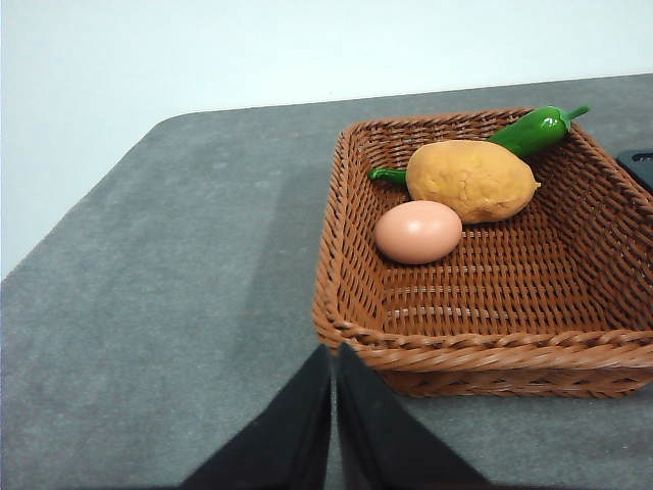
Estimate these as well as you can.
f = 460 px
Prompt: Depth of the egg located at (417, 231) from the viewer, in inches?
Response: 11.9 inches

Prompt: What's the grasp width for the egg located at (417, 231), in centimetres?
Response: 5.9 centimetres

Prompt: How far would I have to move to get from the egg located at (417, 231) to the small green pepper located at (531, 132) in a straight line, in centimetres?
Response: 14.5 centimetres

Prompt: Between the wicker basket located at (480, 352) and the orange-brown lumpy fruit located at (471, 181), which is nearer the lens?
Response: the wicker basket

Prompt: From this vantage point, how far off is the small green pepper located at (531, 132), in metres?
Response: 0.369 metres

